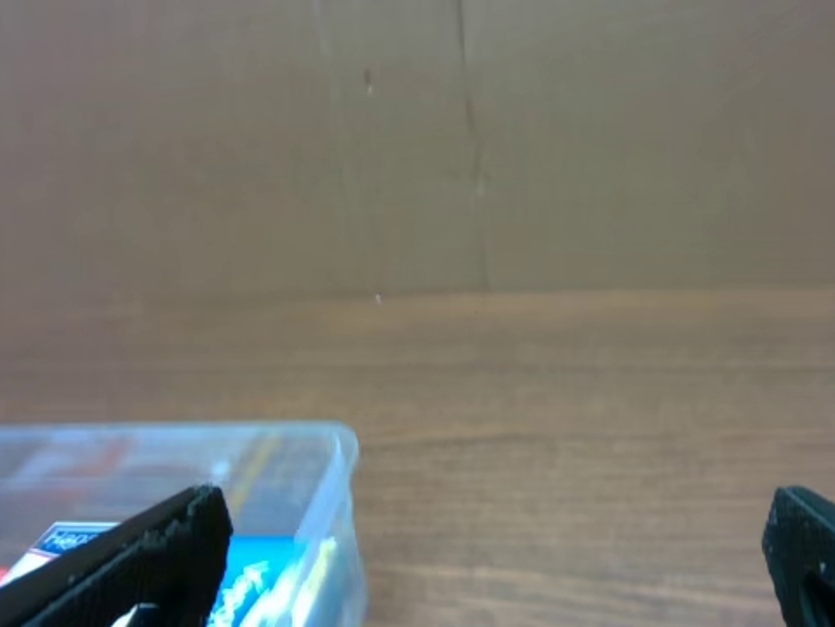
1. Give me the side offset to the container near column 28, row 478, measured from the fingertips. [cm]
left 26cm
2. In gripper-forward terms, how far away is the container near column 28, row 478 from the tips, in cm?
around 17cm
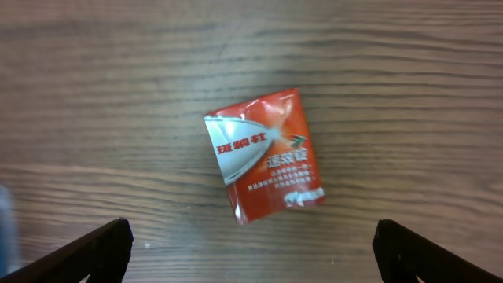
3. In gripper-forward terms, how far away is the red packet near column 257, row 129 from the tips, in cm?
around 10cm
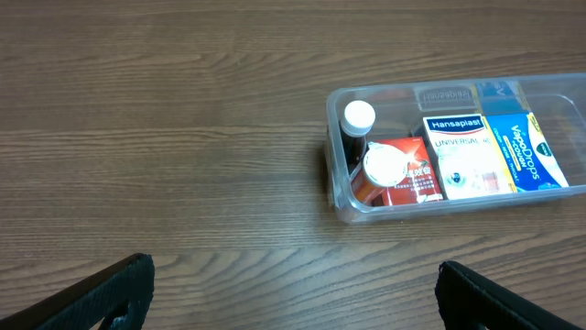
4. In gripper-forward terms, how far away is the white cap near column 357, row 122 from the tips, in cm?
around 19cm
